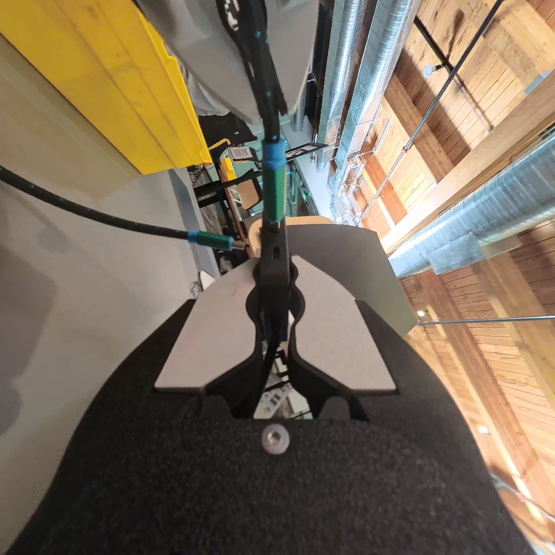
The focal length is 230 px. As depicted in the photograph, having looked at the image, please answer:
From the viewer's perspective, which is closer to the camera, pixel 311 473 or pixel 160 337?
pixel 311 473

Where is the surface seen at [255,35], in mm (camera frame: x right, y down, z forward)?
(-7, -75, 72)

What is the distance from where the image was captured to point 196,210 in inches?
24.46

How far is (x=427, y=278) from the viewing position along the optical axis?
3.942 meters

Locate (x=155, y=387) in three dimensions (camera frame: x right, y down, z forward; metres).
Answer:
(-0.033, 0.029, 0.063)

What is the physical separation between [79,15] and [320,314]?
280 mm

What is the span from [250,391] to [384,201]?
488.7 cm

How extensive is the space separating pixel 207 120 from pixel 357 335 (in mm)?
1493

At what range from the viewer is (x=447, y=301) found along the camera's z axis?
12.576ft

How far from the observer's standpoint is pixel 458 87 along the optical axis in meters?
2.580

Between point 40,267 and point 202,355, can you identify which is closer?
point 202,355

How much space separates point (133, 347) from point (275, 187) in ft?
0.584

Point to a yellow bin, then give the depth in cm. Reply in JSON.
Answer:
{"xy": [114, 90], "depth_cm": 22.8}

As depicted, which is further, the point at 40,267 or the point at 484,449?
the point at 484,449

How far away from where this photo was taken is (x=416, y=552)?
0.036m

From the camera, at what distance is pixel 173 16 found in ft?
0.237

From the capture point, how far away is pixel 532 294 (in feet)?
8.457

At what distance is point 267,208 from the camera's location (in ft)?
0.360
